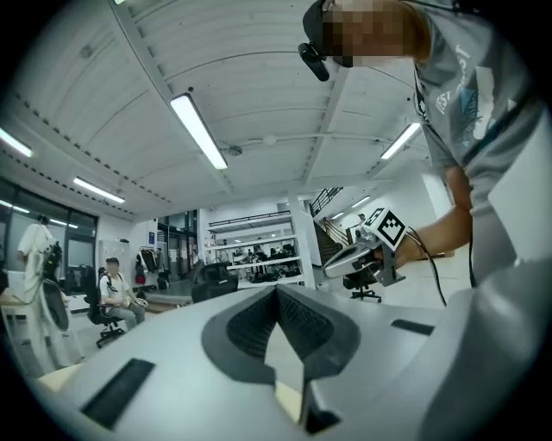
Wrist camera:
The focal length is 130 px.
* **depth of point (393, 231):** 0.7 ft
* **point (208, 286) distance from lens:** 3.0 ft
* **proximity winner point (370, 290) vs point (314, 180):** Point (370, 290)
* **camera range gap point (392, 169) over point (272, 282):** 2.2 ft
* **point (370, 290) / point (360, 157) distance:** 9.9 ft
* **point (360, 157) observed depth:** 8.7 ft
